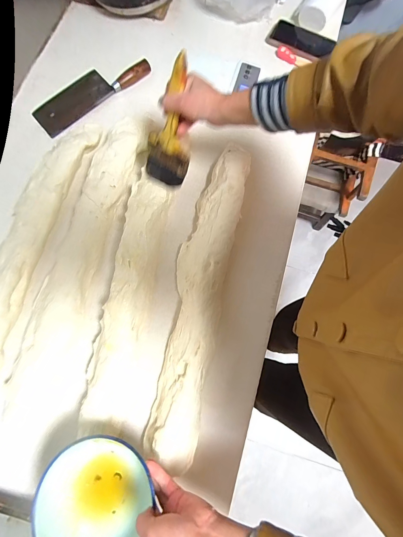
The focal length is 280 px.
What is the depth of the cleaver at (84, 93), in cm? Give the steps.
Edge pixels: (41, 127), (144, 58)
Physical size across the line of sight ≈ 30.1 cm
Size in the image = √((144 - 41)² + (127 - 58)²) = 124 px
Distance from the camera = focal length · physical size / size in the image = 280 · 30.1 / 124 = 68.0 cm
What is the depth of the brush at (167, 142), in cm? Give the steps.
Edge pixels: (182, 50), (169, 186)
Physical size across the line of sight ≈ 24.3 cm
Size in the image = √((182 - 169)² + (186 - 50)²) = 137 px
Distance from the camera = focal length · physical size / size in the image = 280 · 24.3 / 137 = 49.7 cm
